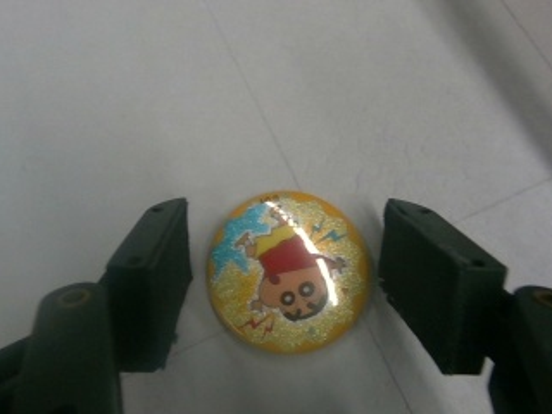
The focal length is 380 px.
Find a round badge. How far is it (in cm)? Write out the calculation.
Location: (287, 263)
Edge pixels: (207, 272), (368, 272)
Size in pixels = 368 − 207 = 161 px
True size ≈ 4.3 cm
Depth = focal length × true size ÷ size in pixels = 380 × 4.3 ÷ 161 = 10.1 cm
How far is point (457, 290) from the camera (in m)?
0.06
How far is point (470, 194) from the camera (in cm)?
11.1
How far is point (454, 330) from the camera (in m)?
0.07
